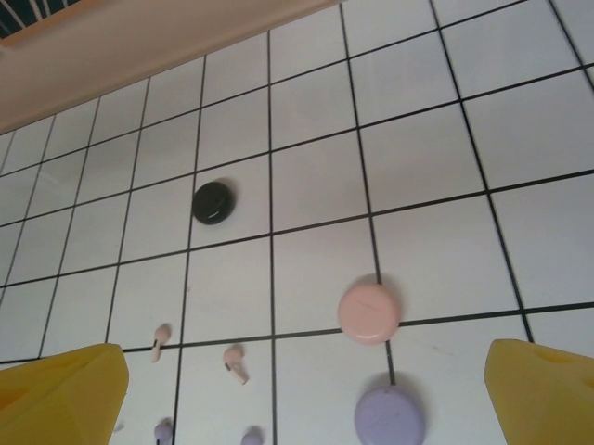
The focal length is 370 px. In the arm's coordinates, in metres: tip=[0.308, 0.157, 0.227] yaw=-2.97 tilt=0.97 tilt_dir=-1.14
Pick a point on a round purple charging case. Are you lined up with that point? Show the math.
Round purple charging case: pixel (388, 419)
Spot straight below the gripper: (409, 390)
Gap right in the image: about -0.016 m
Gap up in the image: about -0.018 m
Image right, in the arm's axes = (cos(yaw), sin(yaw)) = (cos(-2.97), sin(-2.97)) = (-0.985, -0.171)
Image up, in the arm's axes = (-sin(yaw), cos(yaw)) = (0.171, -0.985)
Move = gap right * image right + gap up * image up = -0.016 * (-0.985, -0.171) + (-0.018) * (0.171, -0.985) = (0.013, 0.020) m
Target = tip + move = (0.308, 0.157) + (0.013, 0.020) = (0.321, 0.177) m
Length of the move = sqrt(0.013^2 + 0.020^2) = 0.024 m
Lined up (within 0.02 m)? 0.024 >= 0.02, so no
